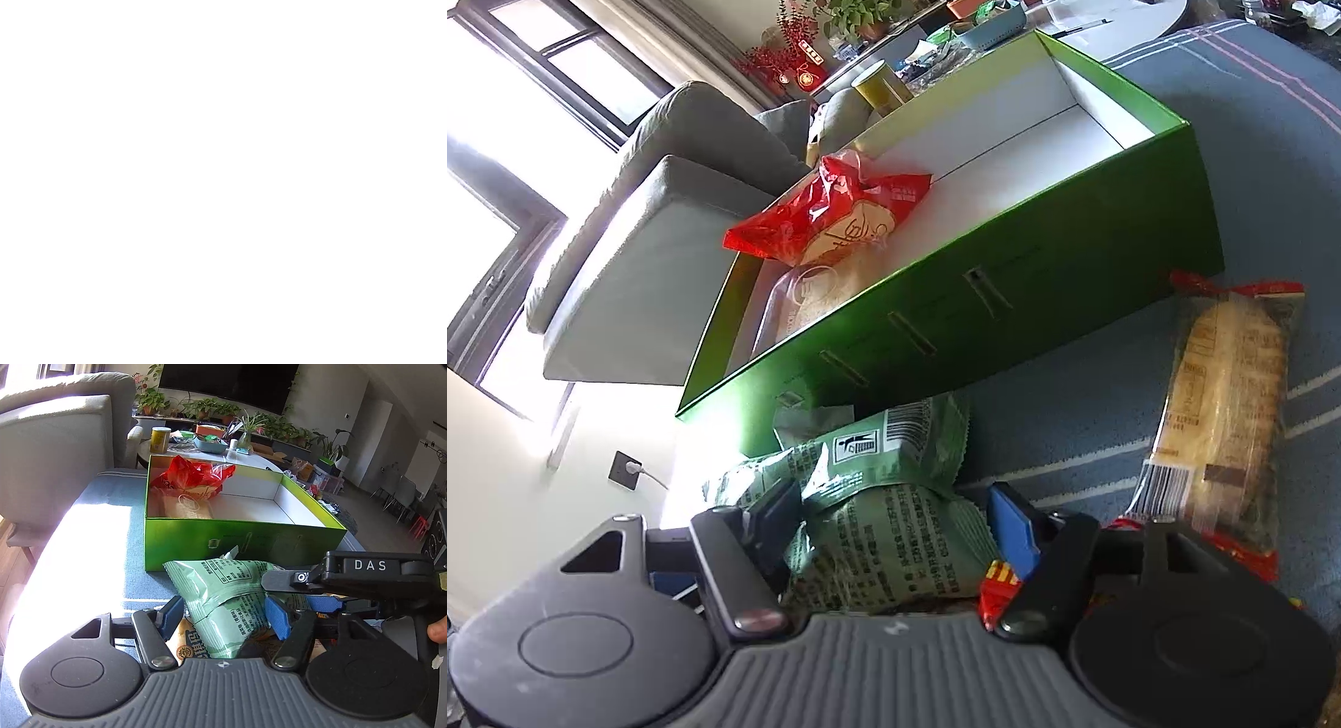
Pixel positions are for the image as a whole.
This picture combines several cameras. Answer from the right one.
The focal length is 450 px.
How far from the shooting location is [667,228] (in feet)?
1.52

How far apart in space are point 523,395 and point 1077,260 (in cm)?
127.2

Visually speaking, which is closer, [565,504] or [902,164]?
[902,164]

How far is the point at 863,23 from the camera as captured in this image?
1.65 m

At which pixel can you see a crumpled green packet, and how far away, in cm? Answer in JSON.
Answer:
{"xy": [894, 543], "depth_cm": 11.4}

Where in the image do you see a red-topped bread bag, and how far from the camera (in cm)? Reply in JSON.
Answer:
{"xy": [827, 213], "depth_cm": 25.6}

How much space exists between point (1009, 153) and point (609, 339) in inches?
25.29

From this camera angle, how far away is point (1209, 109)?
0.595 feet

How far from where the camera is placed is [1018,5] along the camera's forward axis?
25.98 inches

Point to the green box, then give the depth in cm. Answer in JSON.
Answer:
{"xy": [1010, 305], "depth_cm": 16.0}

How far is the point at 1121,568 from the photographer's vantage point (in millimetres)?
72

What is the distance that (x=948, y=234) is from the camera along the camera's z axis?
0.27 metres

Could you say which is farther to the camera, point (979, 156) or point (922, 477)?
point (979, 156)

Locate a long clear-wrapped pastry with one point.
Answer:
(1224,403)

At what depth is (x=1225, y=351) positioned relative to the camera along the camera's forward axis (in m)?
0.11

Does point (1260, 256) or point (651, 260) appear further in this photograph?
point (651, 260)

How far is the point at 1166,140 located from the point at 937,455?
12.0 cm

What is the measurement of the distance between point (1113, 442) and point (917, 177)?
239mm

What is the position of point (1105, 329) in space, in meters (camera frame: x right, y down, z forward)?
(0.083, -0.014, 0.165)

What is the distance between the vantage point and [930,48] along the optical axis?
87.6 centimetres

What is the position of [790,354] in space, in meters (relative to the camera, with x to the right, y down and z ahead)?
(-0.043, -0.004, 0.184)
